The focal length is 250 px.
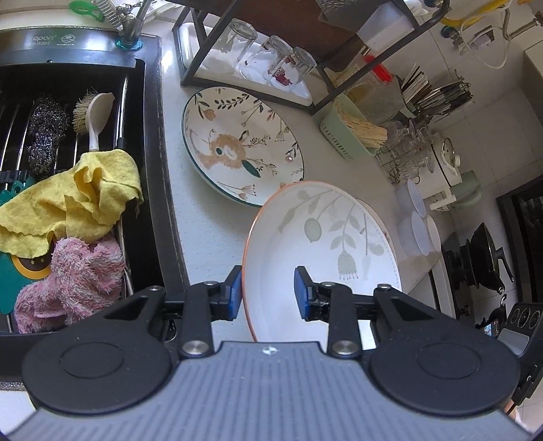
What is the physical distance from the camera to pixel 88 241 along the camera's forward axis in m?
0.216

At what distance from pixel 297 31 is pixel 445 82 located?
2.355ft

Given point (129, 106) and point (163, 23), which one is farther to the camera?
point (163, 23)

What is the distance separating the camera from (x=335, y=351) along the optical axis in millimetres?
58

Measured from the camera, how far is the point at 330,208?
0.714ft

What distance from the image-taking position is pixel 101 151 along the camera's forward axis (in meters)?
0.274

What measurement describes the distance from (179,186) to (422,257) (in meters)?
0.679

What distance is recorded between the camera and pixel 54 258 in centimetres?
16.6

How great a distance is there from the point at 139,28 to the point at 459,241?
1.615 metres

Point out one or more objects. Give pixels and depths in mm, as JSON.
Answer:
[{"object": "deer-and-flower plate", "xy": [238, 142], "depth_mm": 330}, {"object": "stove", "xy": [450, 267], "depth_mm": 824}, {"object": "black sink", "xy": [149, 169], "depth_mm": 245}, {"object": "white leaf-patterned plate", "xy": [322, 237], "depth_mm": 216}]

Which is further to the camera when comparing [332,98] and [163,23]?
[332,98]

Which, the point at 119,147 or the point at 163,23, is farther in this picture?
the point at 163,23

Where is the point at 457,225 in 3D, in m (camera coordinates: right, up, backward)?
(1.075, -0.071, -1.175)

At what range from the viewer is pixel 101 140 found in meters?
0.278

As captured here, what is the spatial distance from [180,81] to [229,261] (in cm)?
25.8

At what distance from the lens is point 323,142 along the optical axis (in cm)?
48.9

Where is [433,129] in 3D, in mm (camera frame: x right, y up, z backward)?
(891, 457, -1132)

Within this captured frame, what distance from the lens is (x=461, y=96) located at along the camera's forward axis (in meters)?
0.652
